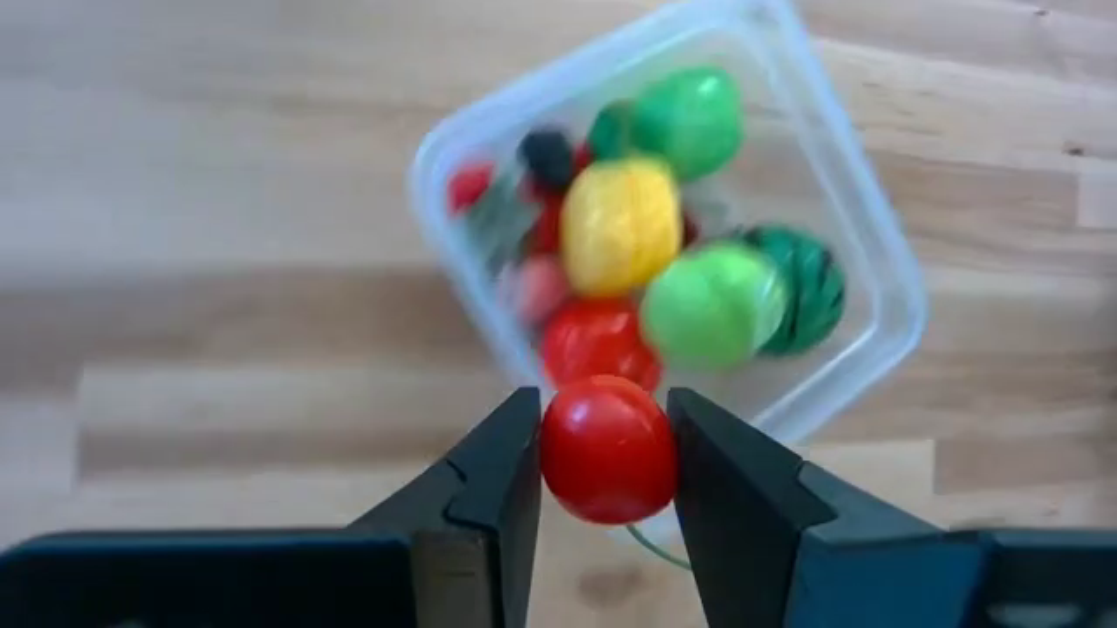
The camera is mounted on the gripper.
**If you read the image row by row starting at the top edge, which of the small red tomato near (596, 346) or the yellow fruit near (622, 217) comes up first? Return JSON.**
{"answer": "the yellow fruit"}

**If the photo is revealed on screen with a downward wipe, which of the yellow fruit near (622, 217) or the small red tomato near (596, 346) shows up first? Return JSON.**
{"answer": "the yellow fruit"}

